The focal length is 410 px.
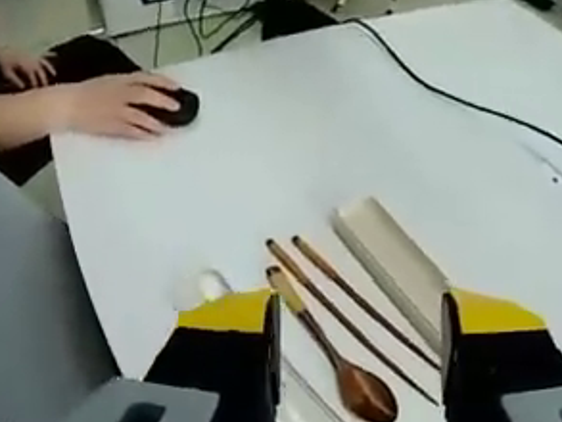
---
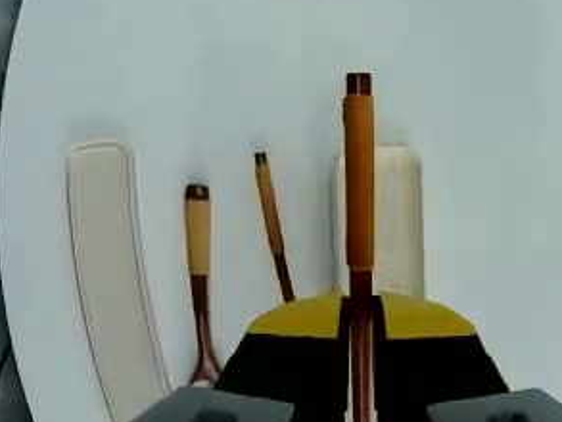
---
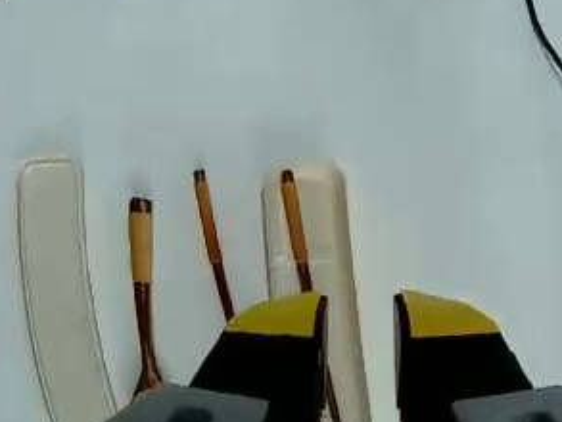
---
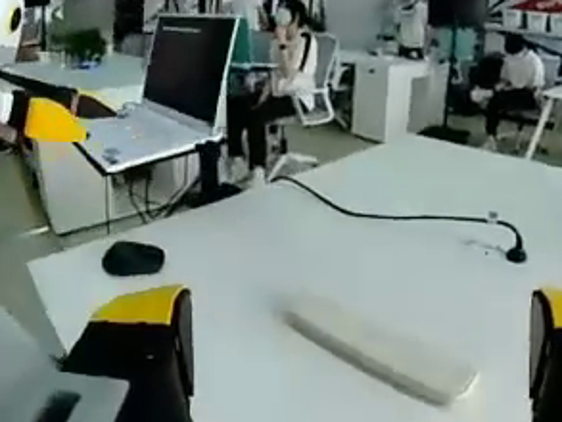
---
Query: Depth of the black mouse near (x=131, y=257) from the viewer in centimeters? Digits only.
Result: 59.1
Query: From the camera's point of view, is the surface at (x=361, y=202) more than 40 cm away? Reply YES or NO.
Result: YES
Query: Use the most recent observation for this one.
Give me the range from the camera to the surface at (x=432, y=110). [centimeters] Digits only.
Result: 429.6
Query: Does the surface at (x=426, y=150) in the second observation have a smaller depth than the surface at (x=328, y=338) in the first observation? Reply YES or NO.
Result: YES
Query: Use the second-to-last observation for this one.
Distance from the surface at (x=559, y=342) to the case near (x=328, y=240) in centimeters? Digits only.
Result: 22.8
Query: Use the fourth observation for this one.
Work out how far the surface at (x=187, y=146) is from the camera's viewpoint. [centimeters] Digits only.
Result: 77.5
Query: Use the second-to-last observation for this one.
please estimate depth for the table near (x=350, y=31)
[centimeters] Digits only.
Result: 31.3
